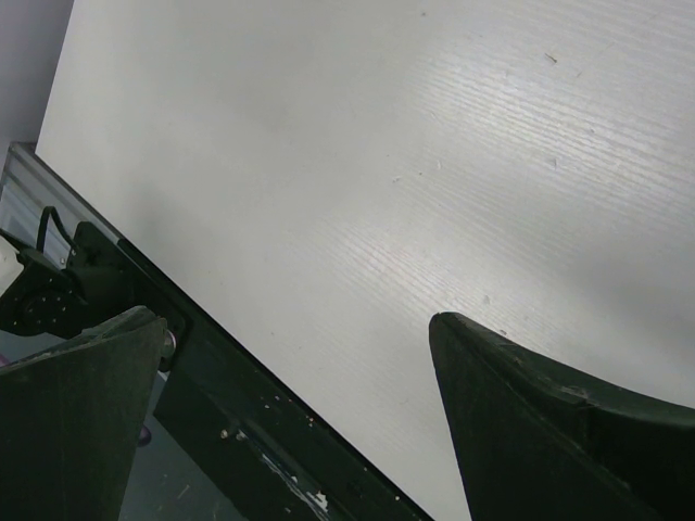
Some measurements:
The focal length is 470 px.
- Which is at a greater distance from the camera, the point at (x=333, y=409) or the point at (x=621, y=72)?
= point at (x=333, y=409)
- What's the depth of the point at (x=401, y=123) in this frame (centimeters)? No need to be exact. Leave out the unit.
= 34
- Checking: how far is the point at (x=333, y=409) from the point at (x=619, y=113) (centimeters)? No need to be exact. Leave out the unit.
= 28
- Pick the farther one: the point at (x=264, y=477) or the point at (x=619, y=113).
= point at (x=264, y=477)
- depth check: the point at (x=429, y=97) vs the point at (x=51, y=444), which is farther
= point at (x=429, y=97)
